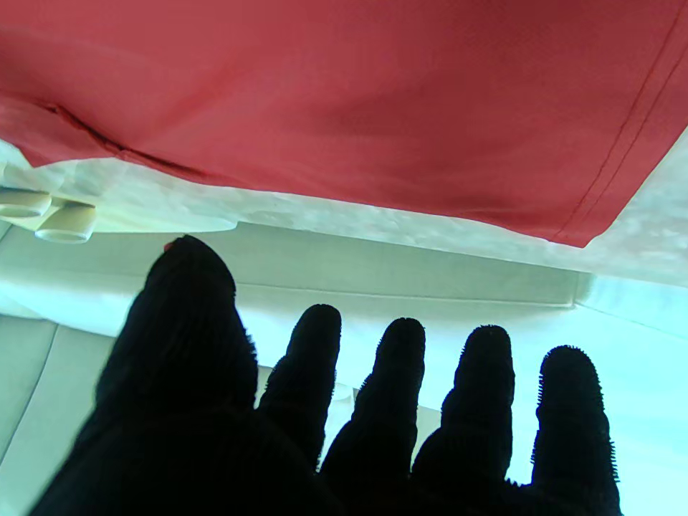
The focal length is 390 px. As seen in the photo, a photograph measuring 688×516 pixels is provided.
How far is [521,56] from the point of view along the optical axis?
0.493ft

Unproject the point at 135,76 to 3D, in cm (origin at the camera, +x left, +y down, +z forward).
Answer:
(12.6, -10.9, 23.3)

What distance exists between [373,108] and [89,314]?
0.46 meters

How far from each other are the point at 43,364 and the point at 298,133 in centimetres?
48.6

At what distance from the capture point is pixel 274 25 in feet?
0.56

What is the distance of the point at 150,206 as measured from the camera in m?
0.47

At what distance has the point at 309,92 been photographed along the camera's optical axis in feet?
0.66

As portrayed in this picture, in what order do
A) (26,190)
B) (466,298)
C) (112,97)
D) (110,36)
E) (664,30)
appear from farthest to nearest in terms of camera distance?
(26,190) → (466,298) → (112,97) → (110,36) → (664,30)

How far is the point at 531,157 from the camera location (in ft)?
0.65

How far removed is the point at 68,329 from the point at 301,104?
48.6 centimetres

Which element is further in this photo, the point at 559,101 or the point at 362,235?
the point at 362,235

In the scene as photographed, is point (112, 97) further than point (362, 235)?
No

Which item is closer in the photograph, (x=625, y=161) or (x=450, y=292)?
(x=625, y=161)

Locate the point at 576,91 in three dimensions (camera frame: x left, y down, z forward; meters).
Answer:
(-0.092, -0.066, 0.157)

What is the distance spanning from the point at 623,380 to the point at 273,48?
0.33 metres

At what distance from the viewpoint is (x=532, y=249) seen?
29.1cm

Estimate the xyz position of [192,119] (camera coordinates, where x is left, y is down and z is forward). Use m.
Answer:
(0.101, -0.092, 0.258)

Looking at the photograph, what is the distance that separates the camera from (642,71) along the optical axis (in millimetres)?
142

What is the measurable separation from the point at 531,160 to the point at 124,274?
47.4 centimetres

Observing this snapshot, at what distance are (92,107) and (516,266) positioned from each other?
353 millimetres

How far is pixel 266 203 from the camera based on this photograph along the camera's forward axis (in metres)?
0.36

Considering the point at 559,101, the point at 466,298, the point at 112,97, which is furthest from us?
the point at 466,298

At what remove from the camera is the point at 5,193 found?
0.62 metres
